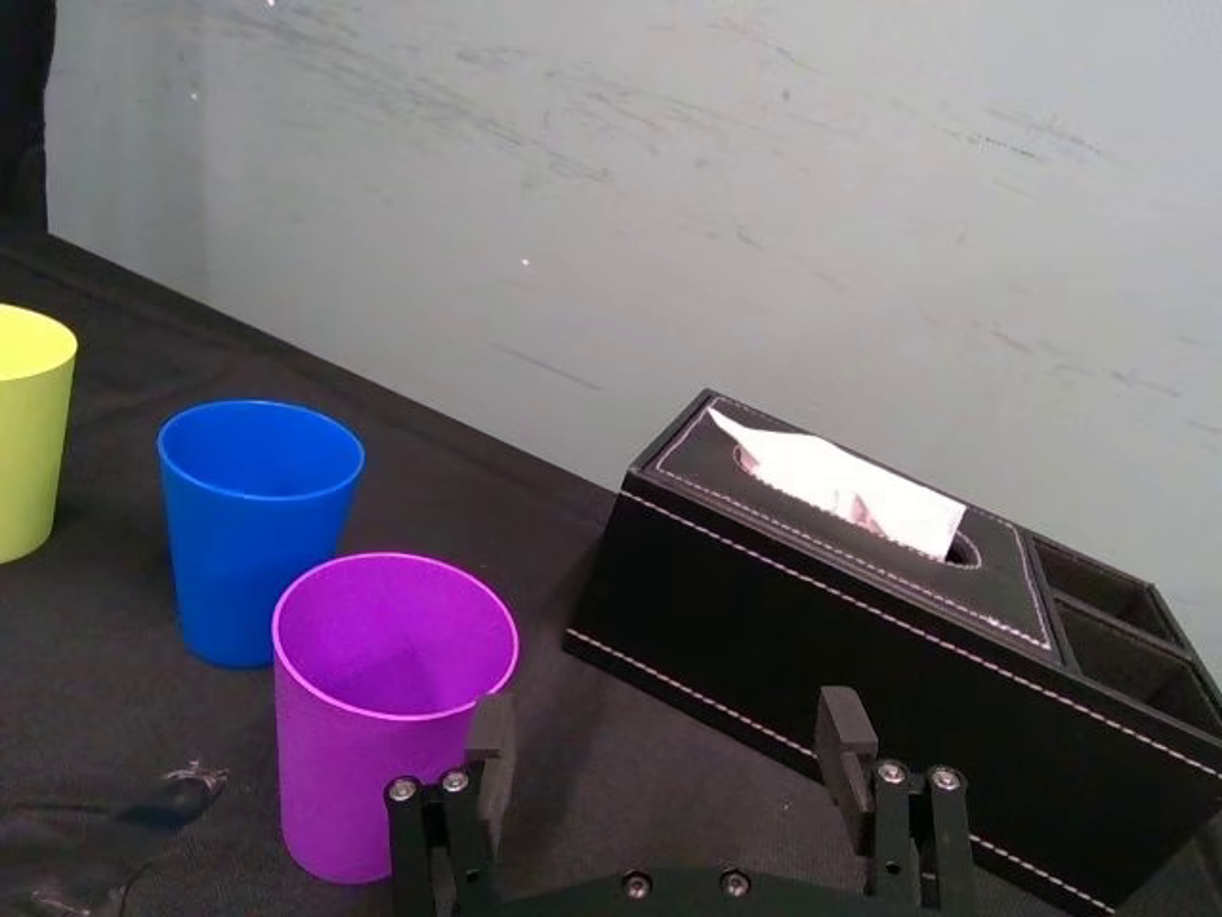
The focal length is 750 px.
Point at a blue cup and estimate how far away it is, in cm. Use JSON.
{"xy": [258, 526], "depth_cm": 23.2}
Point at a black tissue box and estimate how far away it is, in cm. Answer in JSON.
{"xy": [820, 612], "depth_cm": 28.2}
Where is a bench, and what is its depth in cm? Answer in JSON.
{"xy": [115, 763], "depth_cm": 22.7}
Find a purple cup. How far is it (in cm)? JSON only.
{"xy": [382, 725], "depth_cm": 17.3}
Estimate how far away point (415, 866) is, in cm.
13.7
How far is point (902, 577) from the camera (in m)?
0.283
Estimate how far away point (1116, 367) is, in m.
0.577
